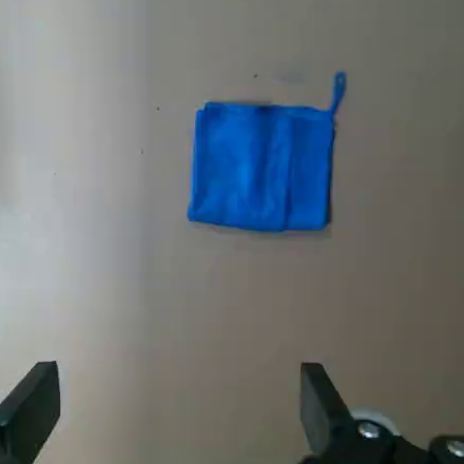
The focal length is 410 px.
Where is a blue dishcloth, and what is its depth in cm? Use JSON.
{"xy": [263, 157], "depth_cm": 49.7}
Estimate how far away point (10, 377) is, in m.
0.573
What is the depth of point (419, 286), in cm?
52.5
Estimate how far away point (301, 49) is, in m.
0.477
